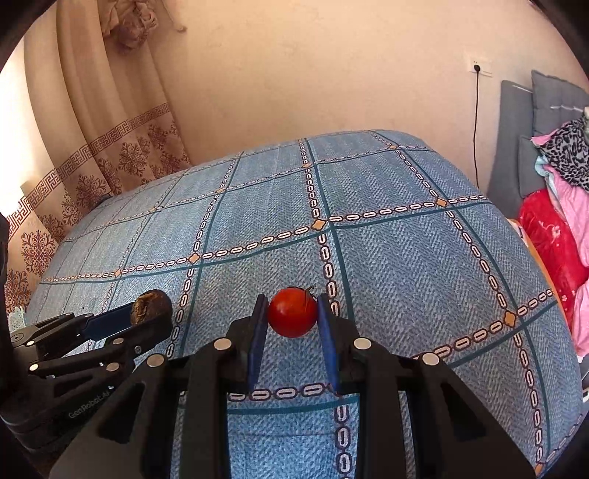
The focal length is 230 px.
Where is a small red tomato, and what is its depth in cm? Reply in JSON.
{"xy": [293, 312], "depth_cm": 11.0}
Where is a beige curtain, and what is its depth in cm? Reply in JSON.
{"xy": [110, 147], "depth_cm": 54.5}
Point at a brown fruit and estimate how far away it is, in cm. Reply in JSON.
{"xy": [151, 308], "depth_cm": 13.4}
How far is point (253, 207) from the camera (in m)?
0.252
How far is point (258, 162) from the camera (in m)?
0.358
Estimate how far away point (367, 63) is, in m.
0.700
